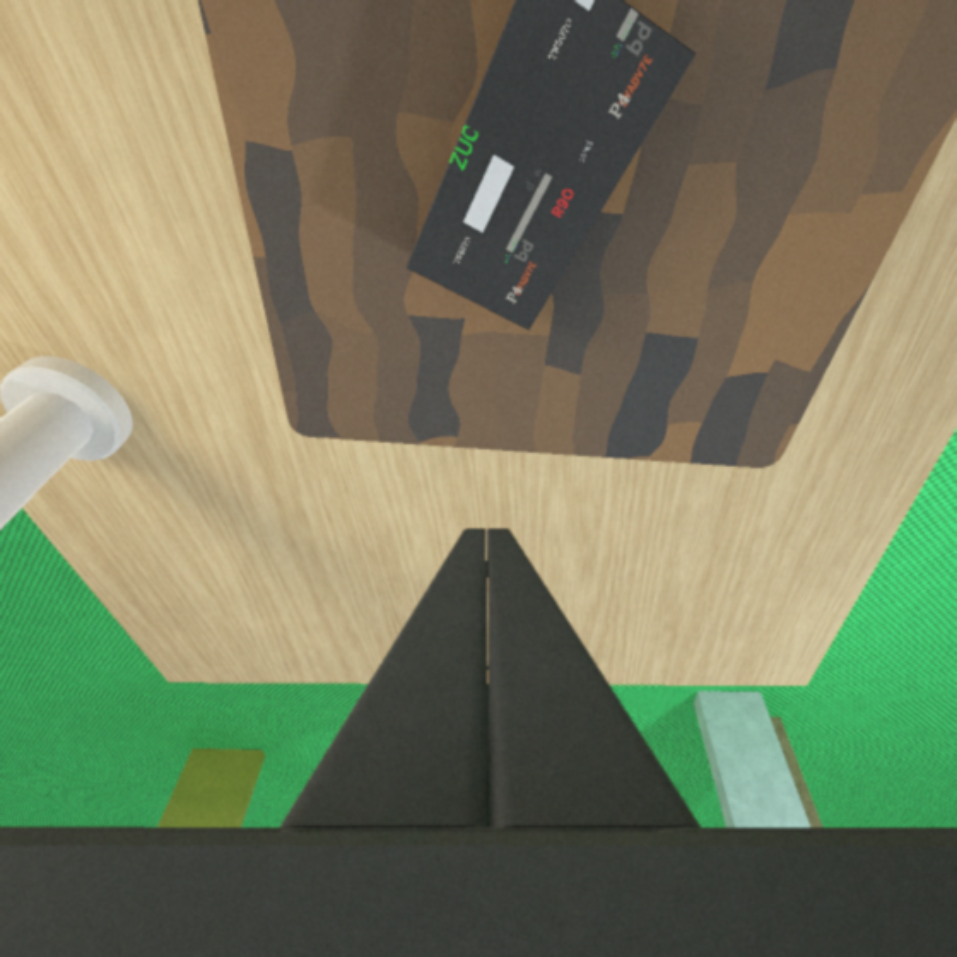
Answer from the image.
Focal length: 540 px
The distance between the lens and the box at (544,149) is 290 mm.
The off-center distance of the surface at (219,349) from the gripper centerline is 201 mm left.
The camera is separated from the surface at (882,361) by 390 mm.
